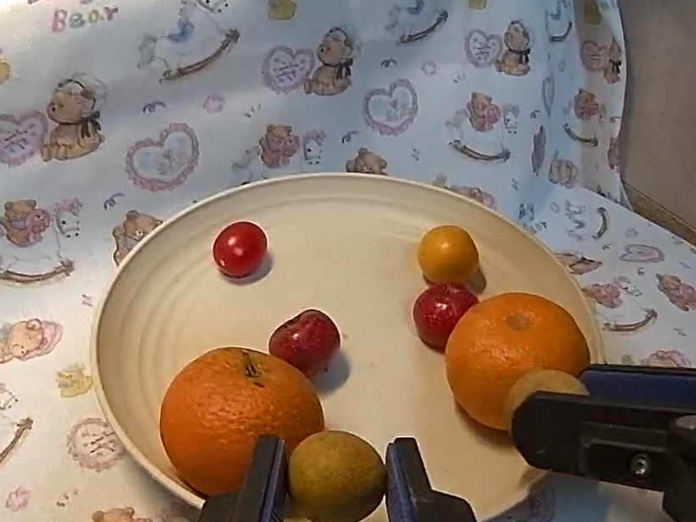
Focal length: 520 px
Operator: Tell me the distance between the camera and the cream plate.
Robot: roughly 216 millimeters
Operator: Let me know the depth of the red cherry tomato.
Robot: roughly 228 millimeters
Operator: I'm about to grab the red cherry tomato. How wide is it?
Robot: roughly 25 millimeters
Operator: What's the depth to the small brown-green round fruit at pixel <336, 494>?
Robot: roughly 110 millimeters
Operator: The small yellow fruit at pixel <449, 253> — depth?
Robot: roughly 221 millimeters
